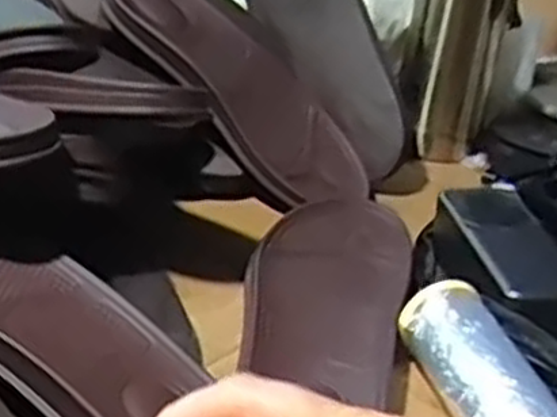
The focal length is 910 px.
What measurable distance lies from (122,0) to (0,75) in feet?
0.558

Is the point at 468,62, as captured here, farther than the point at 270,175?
Yes

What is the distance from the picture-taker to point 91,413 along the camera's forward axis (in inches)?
15.78

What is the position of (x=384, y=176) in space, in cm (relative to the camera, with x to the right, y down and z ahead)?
(8.2, -2.6, 72.8)

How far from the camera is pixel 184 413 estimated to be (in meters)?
0.219

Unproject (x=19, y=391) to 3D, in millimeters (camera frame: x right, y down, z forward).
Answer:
(-119, 84, 417)

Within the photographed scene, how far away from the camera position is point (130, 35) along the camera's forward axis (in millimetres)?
694

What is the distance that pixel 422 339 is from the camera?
52.2 centimetres

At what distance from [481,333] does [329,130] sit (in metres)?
0.273

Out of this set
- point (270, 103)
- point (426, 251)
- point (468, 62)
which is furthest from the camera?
point (468, 62)

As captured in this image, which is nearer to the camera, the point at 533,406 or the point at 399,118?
the point at 533,406

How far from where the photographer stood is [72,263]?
0.487 m

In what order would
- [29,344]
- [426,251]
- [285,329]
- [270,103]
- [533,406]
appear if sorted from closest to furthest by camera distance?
[29,344] → [533,406] → [285,329] → [426,251] → [270,103]

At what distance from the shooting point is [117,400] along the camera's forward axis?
411 mm

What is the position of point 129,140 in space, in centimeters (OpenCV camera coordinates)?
(-10.6, -4.9, 64.1)

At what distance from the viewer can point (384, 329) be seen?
54.0 cm

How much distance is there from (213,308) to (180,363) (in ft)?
0.342

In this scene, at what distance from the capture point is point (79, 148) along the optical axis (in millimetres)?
516

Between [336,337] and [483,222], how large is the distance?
0.453ft

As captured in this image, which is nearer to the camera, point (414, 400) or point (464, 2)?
point (414, 400)

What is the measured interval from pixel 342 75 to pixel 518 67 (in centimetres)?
19.0

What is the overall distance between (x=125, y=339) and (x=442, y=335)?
17.2cm

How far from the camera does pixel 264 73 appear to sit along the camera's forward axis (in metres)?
0.726
